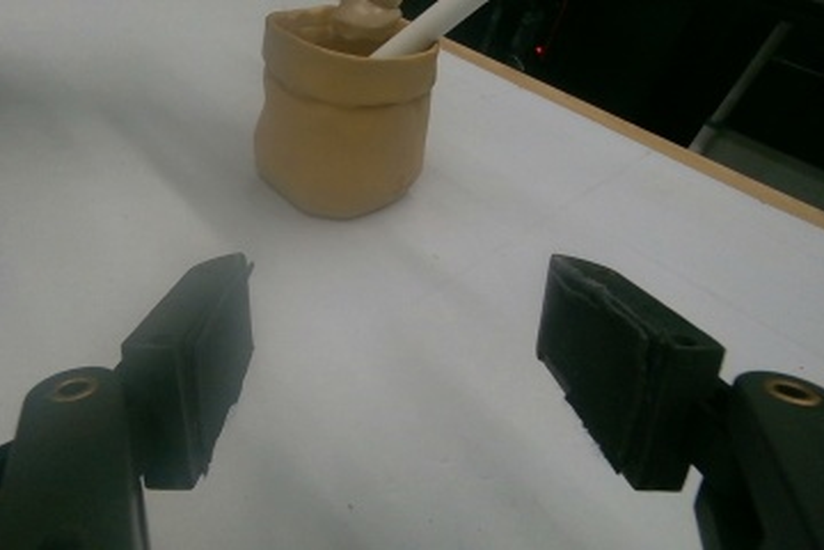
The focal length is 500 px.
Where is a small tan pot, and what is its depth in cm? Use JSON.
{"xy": [342, 127], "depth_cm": 20.6}
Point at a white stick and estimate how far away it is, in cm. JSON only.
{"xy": [406, 42], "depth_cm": 21.2}
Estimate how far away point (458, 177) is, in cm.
29.2
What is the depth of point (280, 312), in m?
0.190
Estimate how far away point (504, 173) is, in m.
0.307
